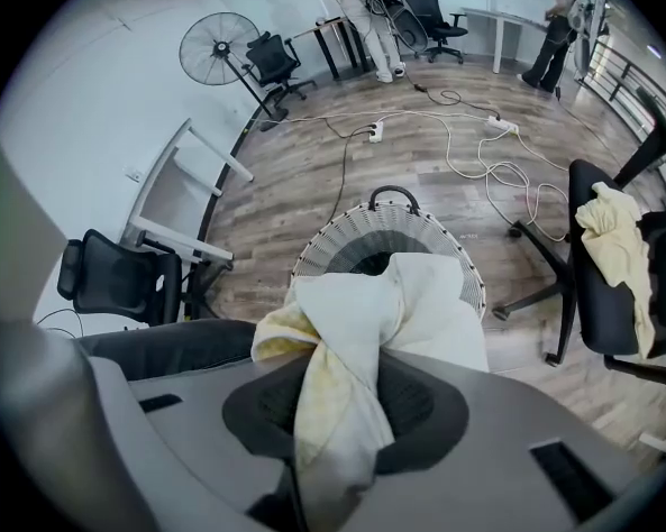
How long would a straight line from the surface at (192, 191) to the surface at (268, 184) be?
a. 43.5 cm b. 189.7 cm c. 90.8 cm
c
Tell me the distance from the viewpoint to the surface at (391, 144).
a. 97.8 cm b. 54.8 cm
a
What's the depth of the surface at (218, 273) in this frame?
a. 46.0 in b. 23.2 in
a
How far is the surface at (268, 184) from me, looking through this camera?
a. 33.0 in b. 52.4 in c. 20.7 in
b
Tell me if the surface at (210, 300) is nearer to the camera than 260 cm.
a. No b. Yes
b
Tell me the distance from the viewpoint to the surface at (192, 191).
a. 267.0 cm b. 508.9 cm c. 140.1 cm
c
